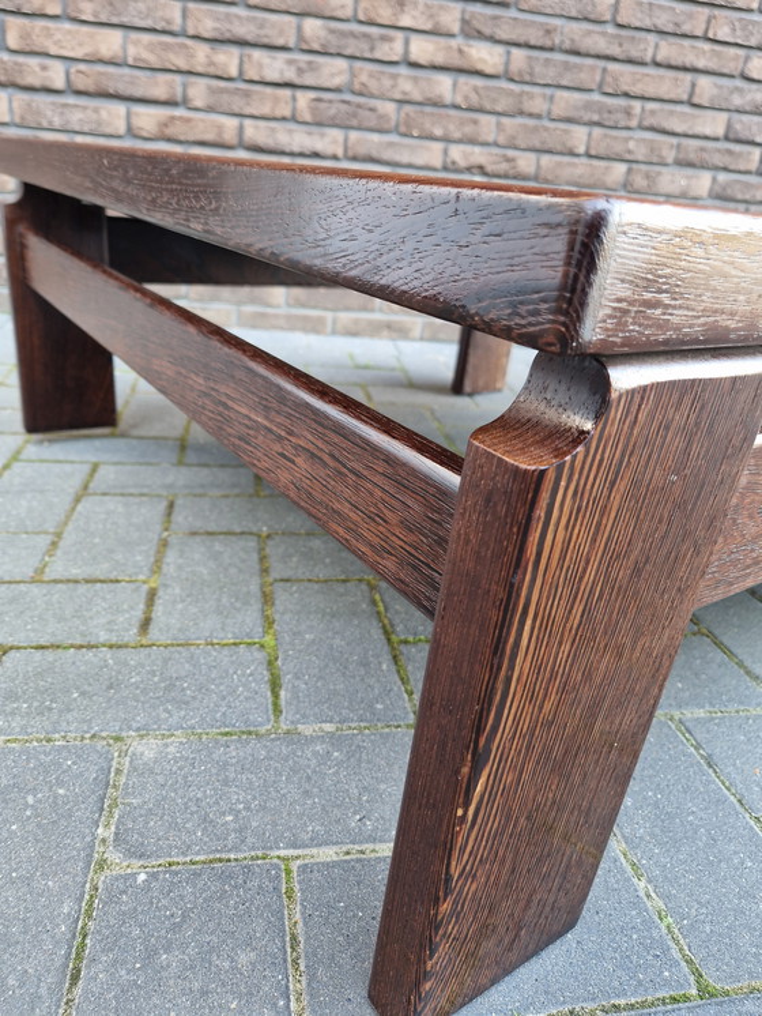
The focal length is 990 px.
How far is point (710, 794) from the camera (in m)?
0.769
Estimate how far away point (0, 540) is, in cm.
98.5
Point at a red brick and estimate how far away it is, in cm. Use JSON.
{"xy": [64, 40], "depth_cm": 154.2}
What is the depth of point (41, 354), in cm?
116.6
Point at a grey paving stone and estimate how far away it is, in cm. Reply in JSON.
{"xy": [261, 793], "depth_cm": 73.0}
